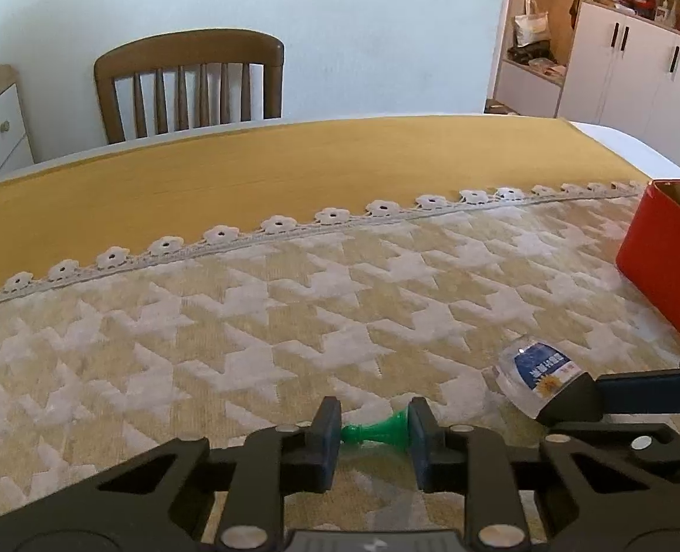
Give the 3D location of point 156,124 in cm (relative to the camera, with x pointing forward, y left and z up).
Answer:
(94.6, 44.2, 36.6)

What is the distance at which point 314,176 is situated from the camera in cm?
32.2

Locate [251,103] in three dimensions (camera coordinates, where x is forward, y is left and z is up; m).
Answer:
(0.901, 0.198, 0.380)

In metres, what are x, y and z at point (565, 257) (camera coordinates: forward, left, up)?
(0.258, -0.145, 0.014)

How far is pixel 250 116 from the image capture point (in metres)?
0.91

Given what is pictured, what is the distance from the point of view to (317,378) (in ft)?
0.60

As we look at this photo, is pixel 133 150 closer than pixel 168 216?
No

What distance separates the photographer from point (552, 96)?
7.650 ft

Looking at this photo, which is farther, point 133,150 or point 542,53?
point 542,53

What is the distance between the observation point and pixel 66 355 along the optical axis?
184 mm

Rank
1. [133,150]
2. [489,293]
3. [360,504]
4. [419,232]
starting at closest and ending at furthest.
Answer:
1. [360,504]
2. [489,293]
3. [419,232]
4. [133,150]

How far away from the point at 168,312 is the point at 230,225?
0.08 metres

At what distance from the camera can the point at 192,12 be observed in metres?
0.83

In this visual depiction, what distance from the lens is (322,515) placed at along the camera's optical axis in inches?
5.36

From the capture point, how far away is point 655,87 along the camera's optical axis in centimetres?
160.9

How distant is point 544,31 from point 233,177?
10.041 ft

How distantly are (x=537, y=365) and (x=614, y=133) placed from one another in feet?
1.67

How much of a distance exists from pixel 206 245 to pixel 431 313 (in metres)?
0.14

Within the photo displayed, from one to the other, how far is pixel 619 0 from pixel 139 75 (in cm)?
252.4

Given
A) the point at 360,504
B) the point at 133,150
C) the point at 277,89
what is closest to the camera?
the point at 360,504

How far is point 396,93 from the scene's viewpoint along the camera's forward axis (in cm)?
115.1

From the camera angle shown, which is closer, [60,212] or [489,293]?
[489,293]

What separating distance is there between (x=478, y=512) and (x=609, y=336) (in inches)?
7.39
